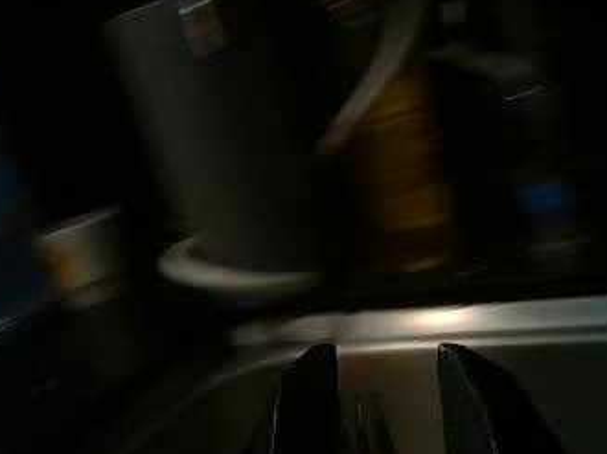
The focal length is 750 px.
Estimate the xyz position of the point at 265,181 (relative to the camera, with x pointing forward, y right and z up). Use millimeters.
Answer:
(533, -26, 32)

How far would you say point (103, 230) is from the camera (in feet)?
2.284

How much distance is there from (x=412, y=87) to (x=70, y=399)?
30.5 centimetres

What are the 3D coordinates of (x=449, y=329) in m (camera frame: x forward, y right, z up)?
(0.481, 0.096, -0.068)

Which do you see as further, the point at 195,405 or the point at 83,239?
the point at 83,239

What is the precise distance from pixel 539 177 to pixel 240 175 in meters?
0.207

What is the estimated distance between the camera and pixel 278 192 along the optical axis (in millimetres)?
538

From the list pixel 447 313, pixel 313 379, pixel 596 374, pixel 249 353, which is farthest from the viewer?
pixel 249 353

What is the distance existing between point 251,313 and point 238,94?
16.8 cm

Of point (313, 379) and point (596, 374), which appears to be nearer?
point (313, 379)

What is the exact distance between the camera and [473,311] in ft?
1.566

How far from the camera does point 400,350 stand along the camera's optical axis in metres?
0.493

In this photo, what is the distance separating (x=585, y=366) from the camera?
1.403 feet

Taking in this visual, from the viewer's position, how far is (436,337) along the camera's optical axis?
18.98 inches

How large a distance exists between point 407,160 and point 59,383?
290 mm

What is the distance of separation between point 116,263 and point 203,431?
0.804 ft

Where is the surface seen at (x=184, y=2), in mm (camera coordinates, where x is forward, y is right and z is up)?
(493, -77, 145)

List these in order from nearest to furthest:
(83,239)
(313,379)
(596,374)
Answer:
(313,379)
(596,374)
(83,239)

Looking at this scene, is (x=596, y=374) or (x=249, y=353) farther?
(x=249, y=353)

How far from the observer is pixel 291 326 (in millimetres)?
556

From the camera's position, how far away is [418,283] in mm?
515

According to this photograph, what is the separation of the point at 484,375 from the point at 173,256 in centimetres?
49.1

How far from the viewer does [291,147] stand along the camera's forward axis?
54.1 cm
